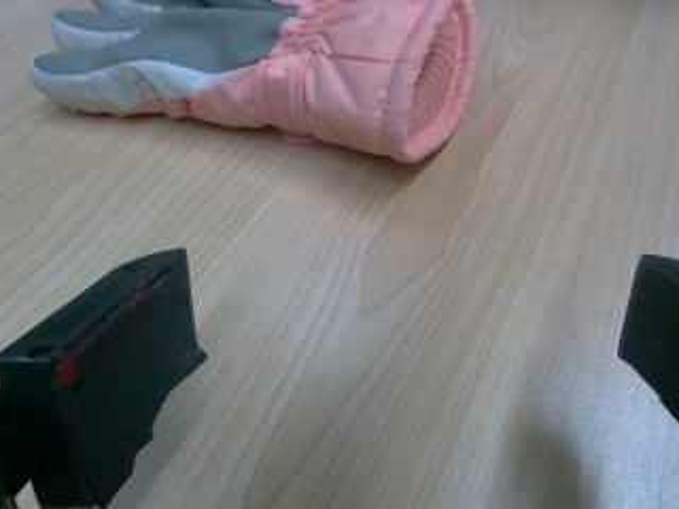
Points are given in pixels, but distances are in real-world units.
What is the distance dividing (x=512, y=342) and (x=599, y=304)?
2.9 centimetres

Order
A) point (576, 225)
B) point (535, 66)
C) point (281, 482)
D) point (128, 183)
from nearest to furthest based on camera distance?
point (281, 482) → point (576, 225) → point (128, 183) → point (535, 66)

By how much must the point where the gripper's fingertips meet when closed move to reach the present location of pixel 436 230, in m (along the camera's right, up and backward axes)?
(0.016, 0.016, -0.040)

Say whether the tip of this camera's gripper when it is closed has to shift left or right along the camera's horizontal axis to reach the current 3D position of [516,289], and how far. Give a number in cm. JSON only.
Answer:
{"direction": "right", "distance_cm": 3.7}

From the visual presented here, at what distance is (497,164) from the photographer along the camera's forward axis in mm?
169

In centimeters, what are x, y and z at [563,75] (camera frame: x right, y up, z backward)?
(10.1, 8.1, -20.1)

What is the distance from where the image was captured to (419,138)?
0.164 m

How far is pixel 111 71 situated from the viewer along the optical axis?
0.649 ft

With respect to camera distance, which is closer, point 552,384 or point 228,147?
point 552,384

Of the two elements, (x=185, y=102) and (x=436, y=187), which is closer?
(x=436, y=187)

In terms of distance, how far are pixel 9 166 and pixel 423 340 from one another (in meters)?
0.189

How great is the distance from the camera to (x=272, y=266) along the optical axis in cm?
15.1

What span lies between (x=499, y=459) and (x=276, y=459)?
5.3 centimetres

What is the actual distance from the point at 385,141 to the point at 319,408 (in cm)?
8.9

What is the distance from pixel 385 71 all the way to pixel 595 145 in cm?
8.8

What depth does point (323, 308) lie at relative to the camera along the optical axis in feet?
0.452

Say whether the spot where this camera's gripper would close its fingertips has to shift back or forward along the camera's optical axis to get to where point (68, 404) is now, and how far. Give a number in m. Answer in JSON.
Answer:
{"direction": "back", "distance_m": 0.052}

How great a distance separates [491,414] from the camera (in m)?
0.112

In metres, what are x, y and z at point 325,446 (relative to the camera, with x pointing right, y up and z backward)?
(-0.003, -0.047, -0.113)

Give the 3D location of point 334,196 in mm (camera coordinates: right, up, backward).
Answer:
(-2, 21, -168)

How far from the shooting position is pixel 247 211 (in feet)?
0.552

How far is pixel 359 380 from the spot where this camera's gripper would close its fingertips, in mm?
30

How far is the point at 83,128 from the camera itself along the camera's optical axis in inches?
8.45

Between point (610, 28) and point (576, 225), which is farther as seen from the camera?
point (610, 28)

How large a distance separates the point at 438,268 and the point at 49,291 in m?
0.126

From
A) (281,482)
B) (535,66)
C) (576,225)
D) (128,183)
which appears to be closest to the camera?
(281,482)

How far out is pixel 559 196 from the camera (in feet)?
0.510
